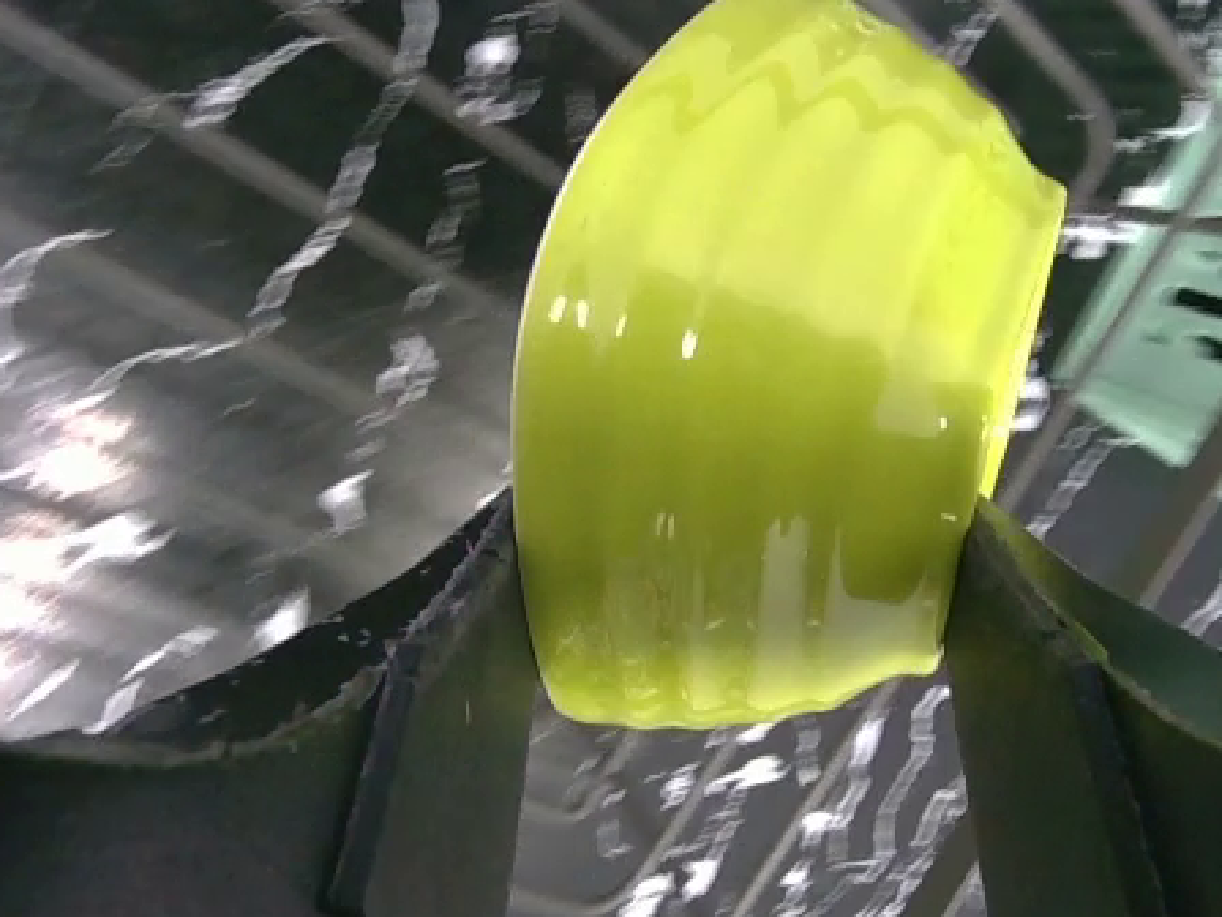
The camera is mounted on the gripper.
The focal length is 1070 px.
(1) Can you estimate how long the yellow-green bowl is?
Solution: 93mm
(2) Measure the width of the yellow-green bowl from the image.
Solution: 55mm
